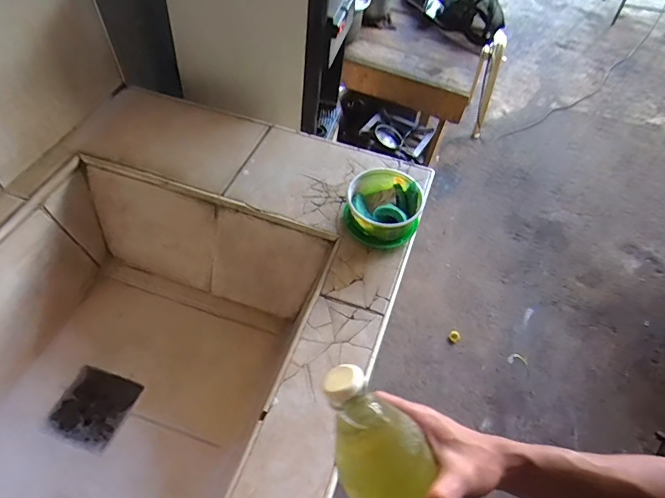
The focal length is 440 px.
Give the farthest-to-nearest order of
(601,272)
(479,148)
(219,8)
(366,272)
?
(479,148) > (601,272) > (219,8) > (366,272)

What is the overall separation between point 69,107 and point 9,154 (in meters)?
0.13

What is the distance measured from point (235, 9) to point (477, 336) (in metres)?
1.31

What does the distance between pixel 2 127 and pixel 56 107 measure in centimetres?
10.3

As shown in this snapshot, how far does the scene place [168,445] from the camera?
65.9 cm

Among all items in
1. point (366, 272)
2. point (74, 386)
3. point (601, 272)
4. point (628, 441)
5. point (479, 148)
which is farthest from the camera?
point (479, 148)

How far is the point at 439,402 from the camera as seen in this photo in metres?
1.45

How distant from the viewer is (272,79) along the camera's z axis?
0.88 metres

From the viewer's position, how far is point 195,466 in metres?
0.64

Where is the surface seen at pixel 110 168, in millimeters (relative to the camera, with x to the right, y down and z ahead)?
(-368, -134, 755)

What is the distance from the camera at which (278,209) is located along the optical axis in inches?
27.64

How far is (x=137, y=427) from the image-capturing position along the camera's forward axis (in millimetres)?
673

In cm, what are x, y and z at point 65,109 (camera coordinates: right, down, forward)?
(-45.1, -23.6, 77.3)

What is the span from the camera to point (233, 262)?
2.484 ft

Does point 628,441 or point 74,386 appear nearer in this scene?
point 74,386

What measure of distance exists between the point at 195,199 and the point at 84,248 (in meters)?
0.23

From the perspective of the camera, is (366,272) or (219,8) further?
(219,8)

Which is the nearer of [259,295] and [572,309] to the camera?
[259,295]

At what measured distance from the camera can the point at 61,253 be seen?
0.76 meters

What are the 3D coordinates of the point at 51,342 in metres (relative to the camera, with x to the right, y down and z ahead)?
(-0.463, 0.154, 0.755)

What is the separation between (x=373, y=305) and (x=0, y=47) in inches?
24.93

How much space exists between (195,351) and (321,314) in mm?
277

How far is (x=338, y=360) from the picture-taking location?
54.7 cm
